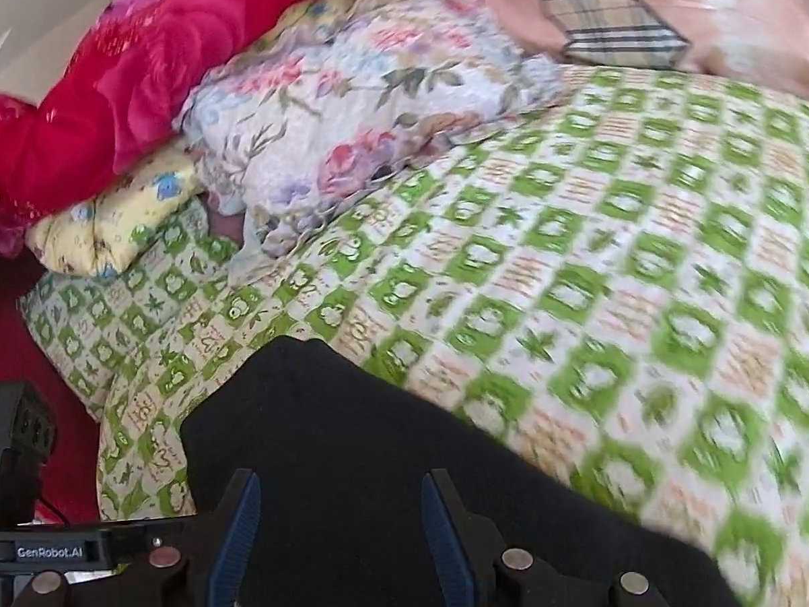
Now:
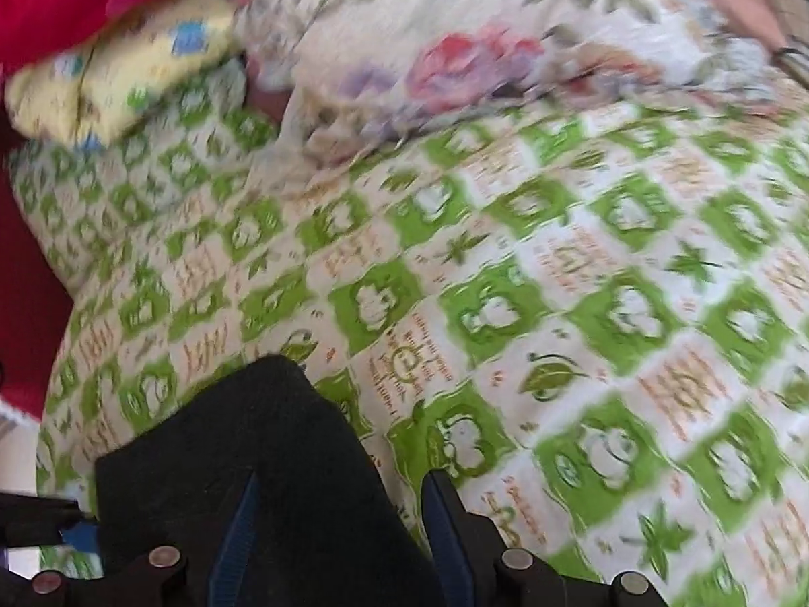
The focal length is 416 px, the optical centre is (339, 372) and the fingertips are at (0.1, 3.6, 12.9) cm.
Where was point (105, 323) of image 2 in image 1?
[146, 394]
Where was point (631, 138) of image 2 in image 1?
[462, 167]
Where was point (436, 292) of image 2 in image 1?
[365, 291]
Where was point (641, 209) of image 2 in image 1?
[472, 204]
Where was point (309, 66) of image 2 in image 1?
[254, 191]
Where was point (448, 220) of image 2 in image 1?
[363, 256]
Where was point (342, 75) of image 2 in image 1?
[276, 192]
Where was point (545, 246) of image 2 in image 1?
[421, 247]
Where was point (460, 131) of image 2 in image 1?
[359, 206]
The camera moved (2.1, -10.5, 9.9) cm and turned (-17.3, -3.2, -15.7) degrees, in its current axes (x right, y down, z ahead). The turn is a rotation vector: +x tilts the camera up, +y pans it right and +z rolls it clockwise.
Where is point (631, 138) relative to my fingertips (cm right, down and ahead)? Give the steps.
Match in image 1: (462, 167)
Lens distortion: too large to triangulate
Depth: about 16.6 cm
Right of the camera: about 16.9 cm
Down from the camera: about -13.5 cm
From the fingertips = (right, down, depth) - fingertips = (16.9, -13.5, 16.6) - (0.1, 3.6, 12.9) = (16.8, -17.1, 3.7) cm
Between the fingers? no
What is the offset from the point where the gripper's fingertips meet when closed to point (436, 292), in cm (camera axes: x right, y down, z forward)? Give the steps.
Match in image 1: (365, 291)
Lens distortion: small
Without the rotation = (365, 291) rotated by (17.3, 3.2, 15.7) degrees = (435, 164)
Shift in y = 164 - 292 = -128 px
Pixels from centre = 164 - 372 = -208 px
Depth = (focal length * move down - pixels from centre * move ahead) / shift = (416 * (-10.5) - (-208) * 9.9) / (-128) = (-4368 - (-2059.2)) / (-128) = -2308.8 / (-128) = 18.0 cm
Right of the camera: about 4.4 cm
Down from the camera: about -3.6 cm
From the fingertips = (right, down, depth) - fingertips = (4.4, -3.6, 18.0) - (0.1, 3.6, 12.9) = (4.3, -7.2, 5.1) cm
Between the fingers? no
